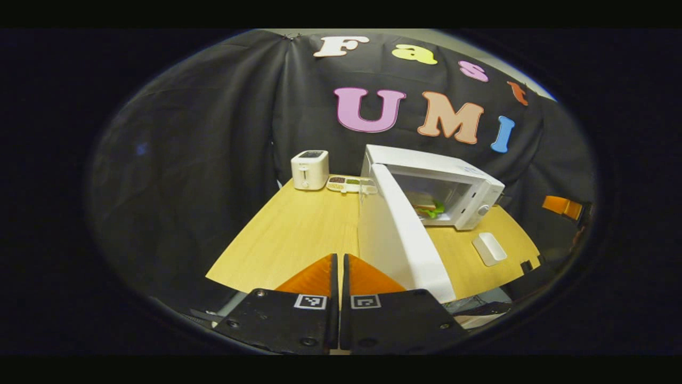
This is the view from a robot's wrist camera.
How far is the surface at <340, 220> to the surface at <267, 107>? 27.6 inches
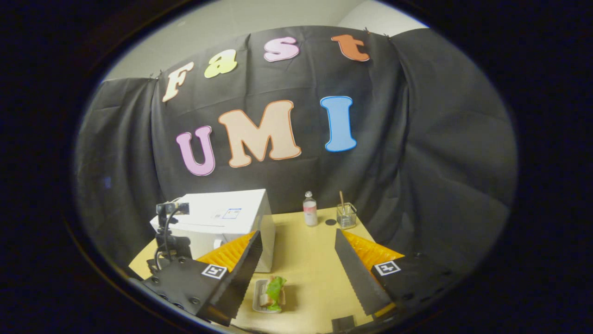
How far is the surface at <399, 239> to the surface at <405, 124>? 35.4 inches
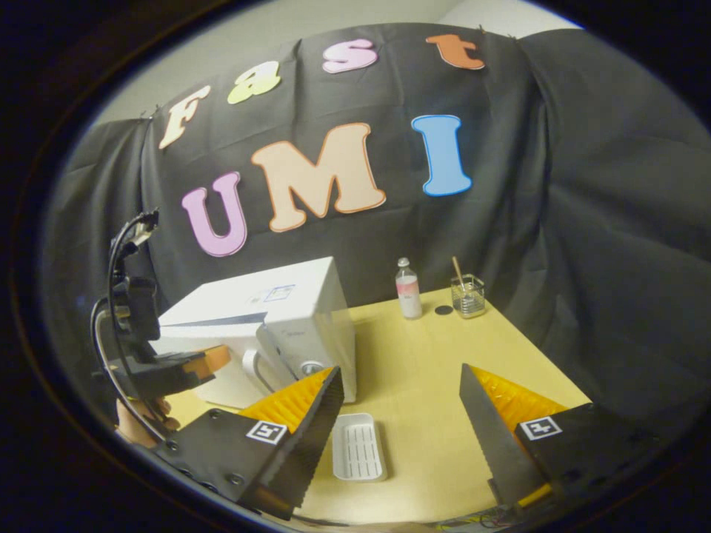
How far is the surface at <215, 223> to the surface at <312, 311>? 25.0 inches
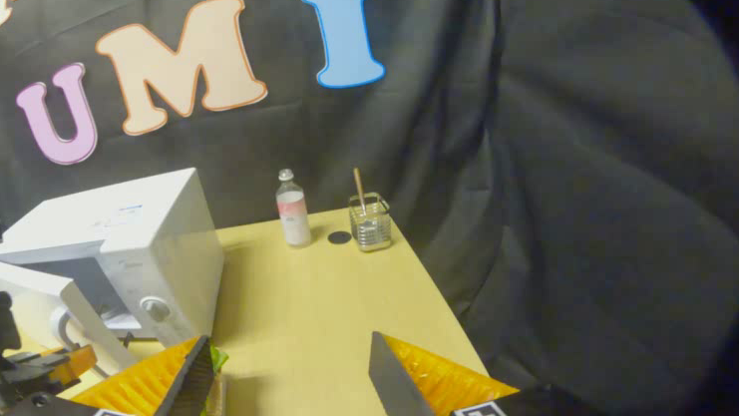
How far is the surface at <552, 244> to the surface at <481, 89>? 20.1 inches
